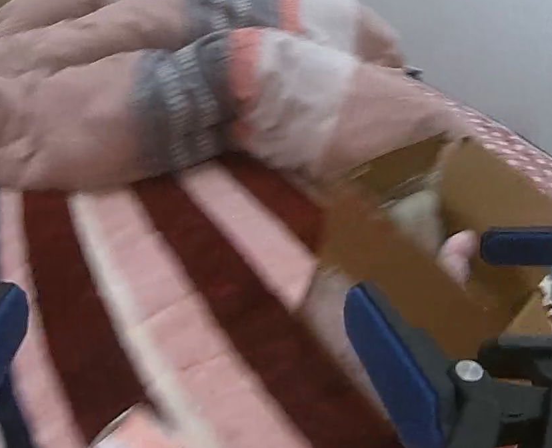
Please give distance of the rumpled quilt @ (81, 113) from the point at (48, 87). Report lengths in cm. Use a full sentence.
The Euclidean distance from the rumpled quilt @ (81, 113) to the point at (48, 87) measures 8.0 cm.
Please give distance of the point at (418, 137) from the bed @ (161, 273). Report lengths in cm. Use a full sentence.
The Euclidean distance from the point at (418, 137) to the bed @ (161, 273) measures 34.9 cm.
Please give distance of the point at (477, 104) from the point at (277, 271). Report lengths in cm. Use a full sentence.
The Euclidean distance from the point at (477, 104) to the point at (277, 271) measures 207.1 cm.
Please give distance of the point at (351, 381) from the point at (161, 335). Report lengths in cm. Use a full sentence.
The Euclidean distance from the point at (351, 381) to the point at (161, 335) measures 17.8 cm.
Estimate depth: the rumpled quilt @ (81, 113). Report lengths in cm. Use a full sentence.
The distance from the camera to the rumpled quilt @ (81, 113) is 46.9 cm.
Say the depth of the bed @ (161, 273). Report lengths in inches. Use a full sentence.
The distance between the lens and the bed @ (161, 273) is 16.3 in.
